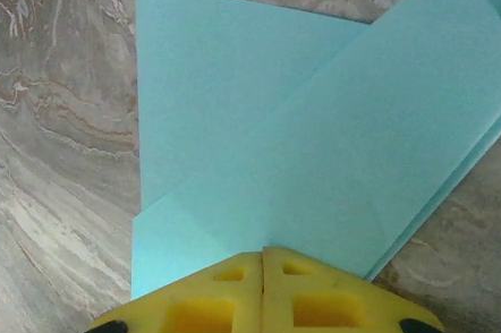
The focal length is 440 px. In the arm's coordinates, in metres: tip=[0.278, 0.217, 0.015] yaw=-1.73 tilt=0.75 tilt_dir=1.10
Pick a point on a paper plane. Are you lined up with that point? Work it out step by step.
Paper plane: at (348, 138)
Going straight down, the gripper lands at: (270, 267)
Offset right in the image: about 0.019 m
Offset up in the image: about 0.033 m
Image right, in the arm's axes = (cos(yaw), sin(yaw)) = (cos(-1.73), sin(-1.73)) = (-0.159, -0.987)
Image up, in the arm's axes = (-sin(yaw), cos(yaw)) = (0.987, -0.159)
Move = offset right * image right + offset up * image up = 0.019 * (-0.159, -0.987) + 0.033 * (0.987, -0.159) = (0.030, -0.024) m
Target = tip + move = (0.278, 0.217) + (0.030, -0.024) = (0.308, 0.193) m
Distance to move = sqrt(0.030^2 + (-0.024)^2) = 0.038 m
Lined up (within 0.02 m)? 0.038 >= 0.02, so no
